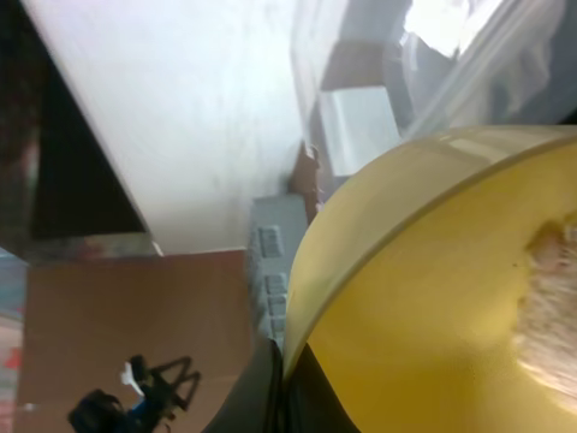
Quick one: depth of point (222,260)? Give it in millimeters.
1309 mm

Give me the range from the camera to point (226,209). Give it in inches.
39.8 in

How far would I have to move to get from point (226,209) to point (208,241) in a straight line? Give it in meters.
0.237 m

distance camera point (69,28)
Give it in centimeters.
46.9 cm

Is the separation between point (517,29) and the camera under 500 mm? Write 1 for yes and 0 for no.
1

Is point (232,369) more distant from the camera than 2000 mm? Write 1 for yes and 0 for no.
0

